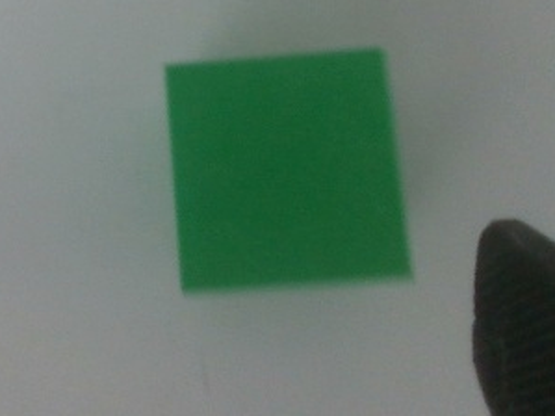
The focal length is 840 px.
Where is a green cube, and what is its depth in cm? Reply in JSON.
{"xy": [286, 177], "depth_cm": 18.3}
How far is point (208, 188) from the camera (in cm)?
18.4
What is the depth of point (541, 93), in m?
0.23
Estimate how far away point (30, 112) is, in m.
0.24
